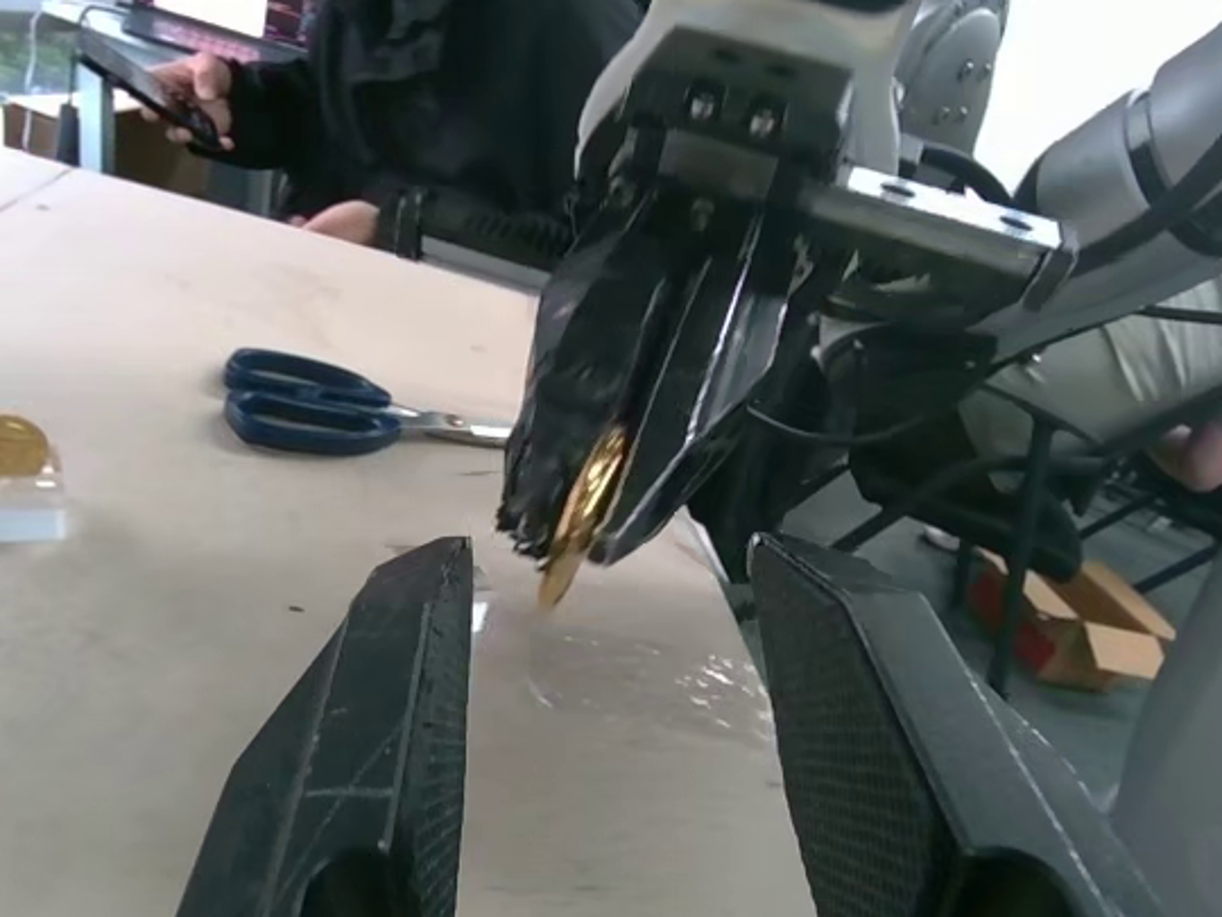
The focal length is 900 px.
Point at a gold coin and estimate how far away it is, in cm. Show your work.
Location: (3, 444)
Edge pixels: (5, 415), (5, 476)
Span in the image = 476 - 415 = 61 px
True span ≈ 1.9 cm
Depth = focal length * true span / span in the image = 900 * 1.9 / 61 = 28.0 cm
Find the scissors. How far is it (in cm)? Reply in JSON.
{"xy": [290, 404], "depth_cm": 37.9}
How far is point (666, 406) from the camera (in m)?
0.119
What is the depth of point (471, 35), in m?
0.839
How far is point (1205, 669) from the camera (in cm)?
18.9
